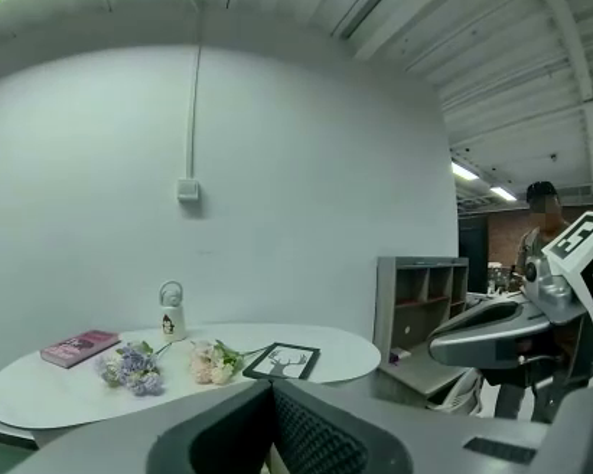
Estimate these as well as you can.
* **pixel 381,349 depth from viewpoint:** 113 cm.
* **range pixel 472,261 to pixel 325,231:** 166 cm.
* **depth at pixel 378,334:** 117 cm.
